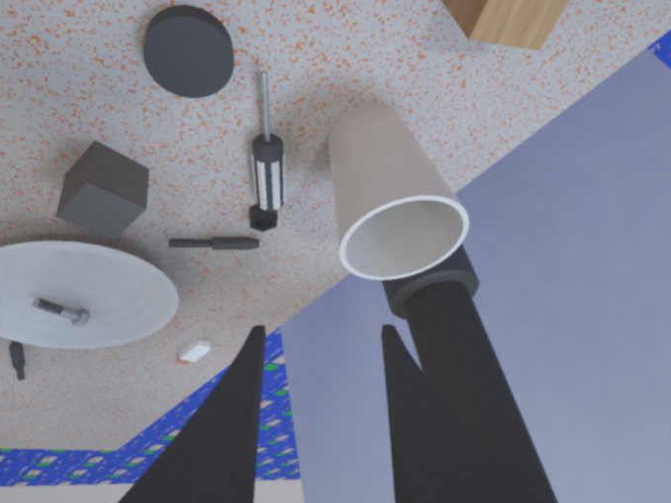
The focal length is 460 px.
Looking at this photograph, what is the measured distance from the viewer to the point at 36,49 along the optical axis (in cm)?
21.5

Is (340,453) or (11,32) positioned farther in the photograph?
(340,453)

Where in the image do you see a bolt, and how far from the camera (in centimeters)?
(64,311), 35.9 centimeters

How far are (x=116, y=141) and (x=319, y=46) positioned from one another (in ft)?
0.42

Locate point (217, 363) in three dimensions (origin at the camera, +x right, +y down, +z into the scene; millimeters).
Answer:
(-132, 126, 517)

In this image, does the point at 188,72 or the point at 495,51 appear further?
the point at 495,51

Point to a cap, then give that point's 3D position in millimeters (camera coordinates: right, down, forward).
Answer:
(188, 51), at (-70, -95, 218)

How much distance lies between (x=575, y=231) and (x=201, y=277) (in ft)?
1.69

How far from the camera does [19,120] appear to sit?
24.1cm

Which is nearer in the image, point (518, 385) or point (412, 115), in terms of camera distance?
point (412, 115)

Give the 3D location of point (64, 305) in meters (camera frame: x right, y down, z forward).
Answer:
(-0.218, 0.043, 0.369)

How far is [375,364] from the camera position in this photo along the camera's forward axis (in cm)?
83.4

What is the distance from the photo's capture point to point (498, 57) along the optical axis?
26.8 centimetres

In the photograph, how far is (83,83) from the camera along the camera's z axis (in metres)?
0.23

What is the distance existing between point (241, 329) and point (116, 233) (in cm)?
21.4

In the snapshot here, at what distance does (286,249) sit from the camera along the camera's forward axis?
0.37 m

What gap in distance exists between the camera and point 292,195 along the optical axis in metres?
0.33

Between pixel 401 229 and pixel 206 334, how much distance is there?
0.856 ft

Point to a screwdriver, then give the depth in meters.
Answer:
(268, 160), 0.271 meters

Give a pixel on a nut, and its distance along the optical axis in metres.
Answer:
[262,221], 0.335 metres

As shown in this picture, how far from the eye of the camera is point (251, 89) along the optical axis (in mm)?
253

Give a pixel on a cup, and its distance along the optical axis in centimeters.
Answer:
[381,181], 22.8 centimeters

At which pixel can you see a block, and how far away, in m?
[103,192], 0.247 m
